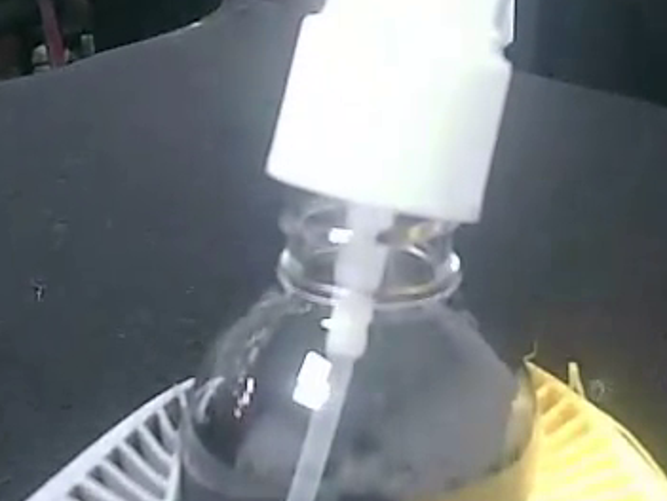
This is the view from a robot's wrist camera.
Can you measure point (x=607, y=173) to the bottle located at (x=417, y=424)? Answer in centimetres. ~27.9 centimetres.
Using depth, how far is point (x=358, y=285) from point (x=124, y=278)? Answer in centimetres. ~20.2 centimetres.
For this image, determine the depth of point (x=124, y=278). Answer in centimetres. ~28.3 centimetres.
Point (x=67, y=232) vs the bottle located at (x=417, y=424): how much deeper into the scene is the first? Answer in centimetres. ~21.2 centimetres.
From the viewpoint of this shot, is point (x=379, y=107) under 3.5 centimetres away? No.
Which object, point (x=132, y=431) or point (x=607, y=173), has more distance to the camera? Point (x=607, y=173).
distance camera point (x=358, y=285)
Answer in centimetres. ~9.4 centimetres.
